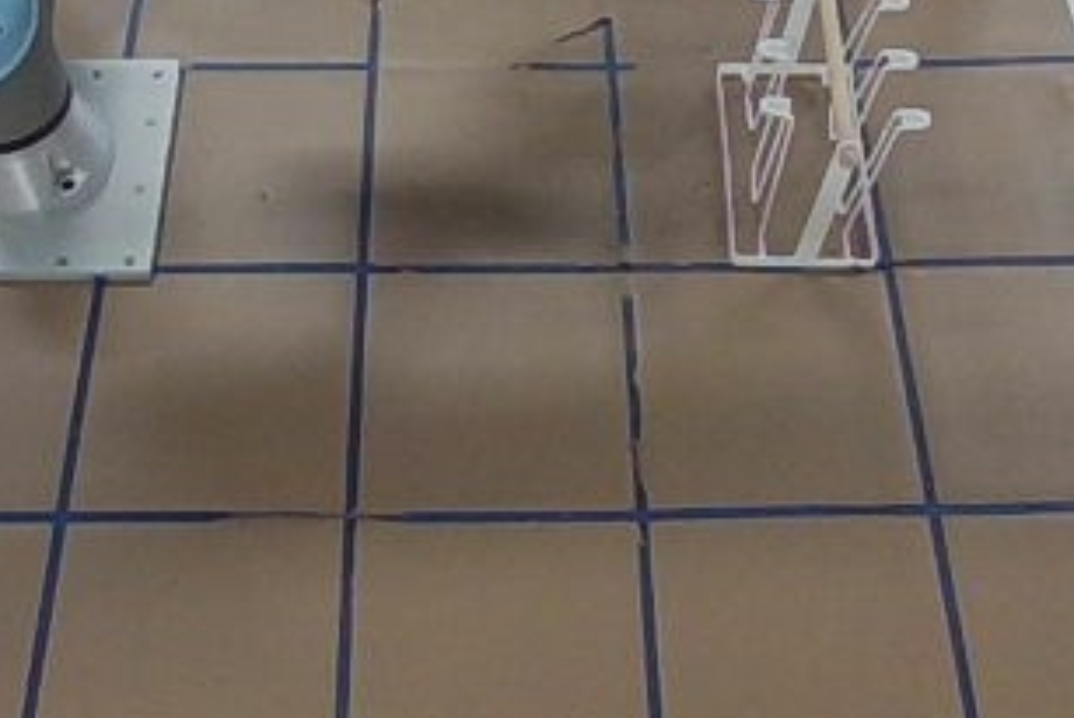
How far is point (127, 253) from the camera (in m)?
1.179
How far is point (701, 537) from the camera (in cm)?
104.9
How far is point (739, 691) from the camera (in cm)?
98.4
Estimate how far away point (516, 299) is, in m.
1.160
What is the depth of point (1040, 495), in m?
1.056
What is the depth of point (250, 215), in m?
1.211
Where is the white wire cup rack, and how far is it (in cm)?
(816, 183), 107.2 cm
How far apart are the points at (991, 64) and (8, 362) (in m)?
0.980
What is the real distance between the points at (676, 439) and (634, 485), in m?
0.056
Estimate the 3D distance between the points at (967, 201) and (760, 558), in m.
0.417
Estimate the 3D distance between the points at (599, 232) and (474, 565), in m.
0.340
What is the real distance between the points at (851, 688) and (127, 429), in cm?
62.4
